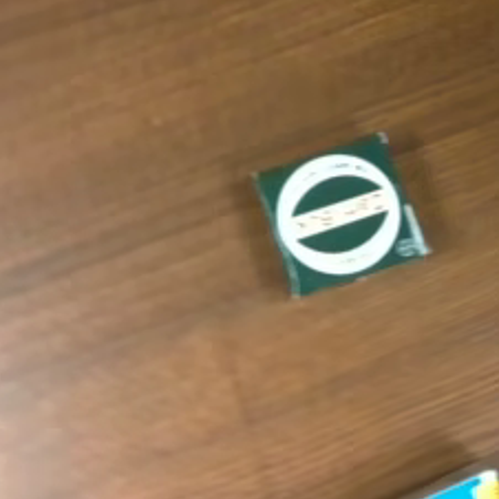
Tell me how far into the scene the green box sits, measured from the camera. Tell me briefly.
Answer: 33.3 cm or so.
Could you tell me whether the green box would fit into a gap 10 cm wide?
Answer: yes
